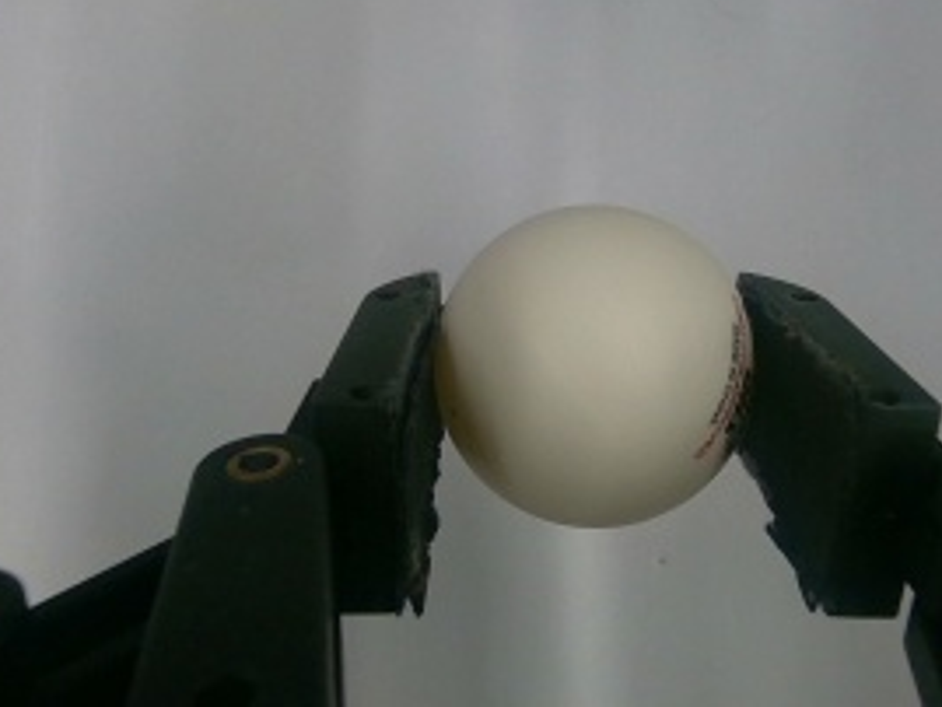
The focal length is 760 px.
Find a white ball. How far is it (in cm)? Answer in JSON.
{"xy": [590, 355], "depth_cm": 7.1}
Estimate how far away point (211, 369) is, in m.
0.19
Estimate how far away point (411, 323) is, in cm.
8.5
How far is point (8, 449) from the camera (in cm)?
18.5
